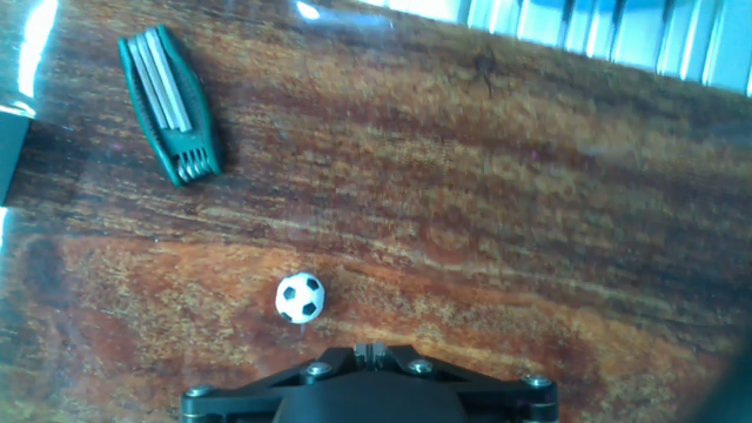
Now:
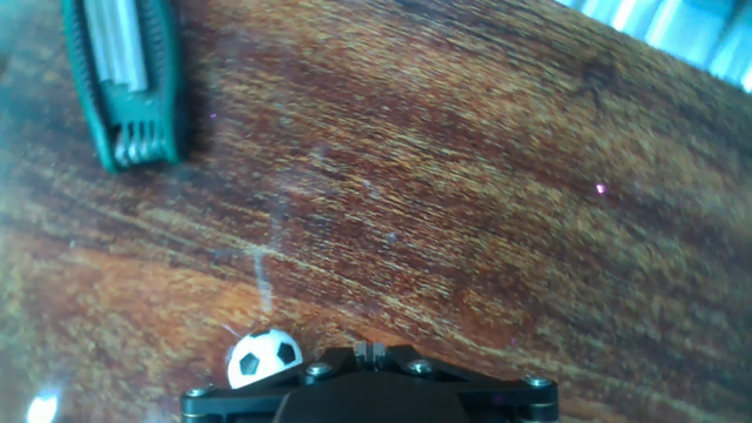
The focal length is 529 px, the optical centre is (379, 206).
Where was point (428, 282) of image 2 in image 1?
[400, 227]
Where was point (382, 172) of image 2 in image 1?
[355, 156]
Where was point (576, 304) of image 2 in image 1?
[503, 225]
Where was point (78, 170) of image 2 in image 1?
[152, 191]
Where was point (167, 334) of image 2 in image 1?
[229, 290]
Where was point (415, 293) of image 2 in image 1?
[393, 236]
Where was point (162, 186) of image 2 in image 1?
[210, 192]
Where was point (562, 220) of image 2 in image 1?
[482, 168]
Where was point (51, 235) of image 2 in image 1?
[141, 237]
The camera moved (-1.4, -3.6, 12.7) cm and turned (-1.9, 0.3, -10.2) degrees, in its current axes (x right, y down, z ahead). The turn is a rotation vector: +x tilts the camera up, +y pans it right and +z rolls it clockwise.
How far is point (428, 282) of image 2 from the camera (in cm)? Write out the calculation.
In image 1: (400, 227)
Lens distortion: small
With the camera's turn undone = (400, 227) rotated by (1.9, -0.3, 10.2) degrees = (395, 213)
Shift in y = 213 - 282 = -69 px
Pixels from centre = 213 - 206 = 7 px
Depth = (focal length * move down - pixels from centre * move ahead) / shift = (529 * (-3.6) - 7 * 12.7) / (-69) = (-1904.4 - 88.9) / (-69) = -1993.3 / (-69) = 28.9 cm
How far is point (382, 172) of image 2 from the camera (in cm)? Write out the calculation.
In image 1: (355, 156)
Lens distortion: small
With the camera's turn undone = (355, 156) rotated by (1.9, -0.3, 10.2) degrees = (363, 135)
Shift in y = 135 - 172 = -37 px
Pixels from centre = 135 - 206 = -71 px
Depth = (focal length * move down - pixels from centre * move ahead) / shift = (529 * (-3.6) - (-71) * 12.7) / (-37) = (-1904.4 - (-901.7)) / (-37) = -1002.7 / (-37) = 27.1 cm
